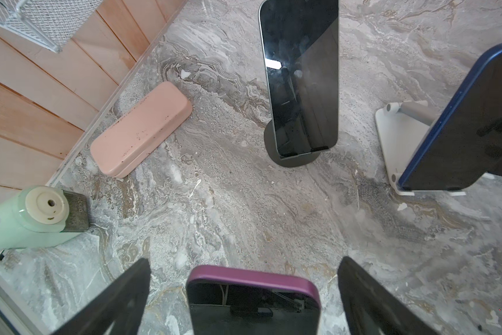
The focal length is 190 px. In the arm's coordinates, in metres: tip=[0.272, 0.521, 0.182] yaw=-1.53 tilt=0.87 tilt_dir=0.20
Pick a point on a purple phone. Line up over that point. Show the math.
Purple phone: at (240, 301)
Spot straight below the gripper: (244, 265)
Offset right in the image ≈ -0.003 m
Offset up in the image ≈ -0.017 m
Image right, in the arm's axes = (cos(yaw), sin(yaw)) = (cos(-1.53), sin(-1.53)) = (0.041, -0.999)
Image up, in the arm's axes = (-sin(yaw), cos(yaw)) = (0.999, 0.041)
Move = offset right * image right + offset up * image up = -0.003 * (0.041, -0.999) + (-0.017) * (0.999, 0.041) = (-0.017, 0.002) m
New position = tip + move = (0.272, 0.521) + (-0.017, 0.002) = (0.255, 0.523) m
Length of the move = sqrt((-0.017)^2 + 0.002^2) = 0.017 m
Lined up before moving (within 0.02 m)? 0.017 < 0.02, so yes
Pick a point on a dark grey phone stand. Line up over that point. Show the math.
Dark grey phone stand: at (269, 146)
Spot straight below the gripper: (244, 265)
Offset right in the image ≈ 0.012 m
Offset up in the image ≈ 0.134 m
Image right, in the arm's axes = (cos(yaw), sin(yaw)) = (cos(-1.53), sin(-1.53)) = (0.041, -0.999)
Image up, in the arm's axes = (-sin(yaw), cos(yaw)) = (0.999, 0.041)
Move = offset right * image right + offset up * image up = 0.012 * (0.041, -0.999) + 0.134 * (0.999, 0.041) = (0.134, -0.006) m
New position = tip + move = (0.272, 0.521) + (0.134, -0.006) = (0.406, 0.515) m
Length of the move = sqrt(0.134^2 + (-0.006)^2) = 0.134 m
Lined up before moving (within 0.02 m)? 0.134 >= 0.02, so no
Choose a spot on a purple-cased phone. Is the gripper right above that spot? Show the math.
Purple-cased phone: at (205, 272)
Spot straight below the gripper: (244, 265)
Offset right in the image ≈ -0.020 m
Offset up in the image ≈ -0.003 m
Image right, in the arm's axes = (cos(yaw), sin(yaw)) = (cos(-1.53), sin(-1.53)) = (0.041, -0.999)
Image up, in the arm's axes = (-sin(yaw), cos(yaw)) = (0.999, 0.041)
Move = offset right * image right + offset up * image up = -0.020 * (0.041, -0.999) + (-0.003) * (0.999, 0.041) = (-0.004, 0.020) m
New position = tip + move = (0.272, 0.521) + (-0.004, 0.020) = (0.268, 0.541) m
Length of the move = sqrt((-0.004)^2 + 0.020^2) = 0.02040 m
Lined up (within 0.02 m)? 0.02040 >= 0.02, so no
